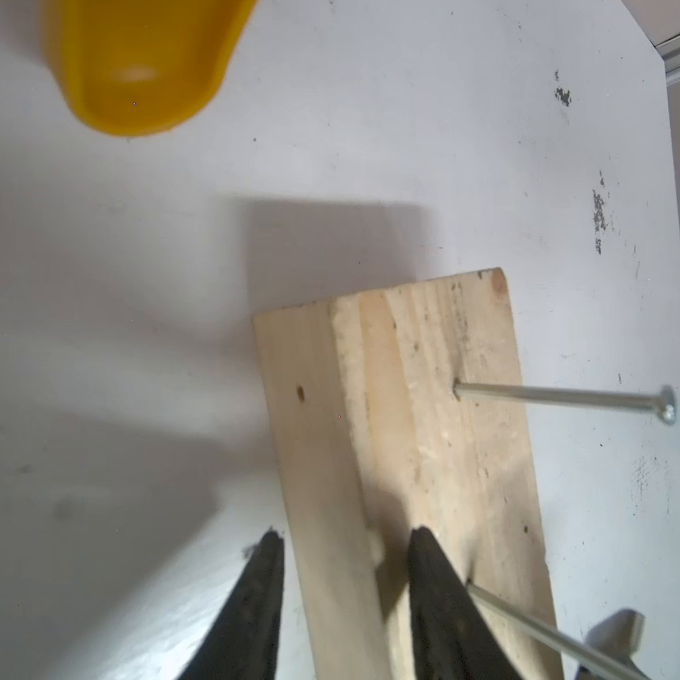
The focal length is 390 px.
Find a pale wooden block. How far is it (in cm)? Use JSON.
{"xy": [414, 407], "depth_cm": 10.1}
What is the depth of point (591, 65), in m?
0.32
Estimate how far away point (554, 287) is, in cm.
25.2
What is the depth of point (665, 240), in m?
0.44
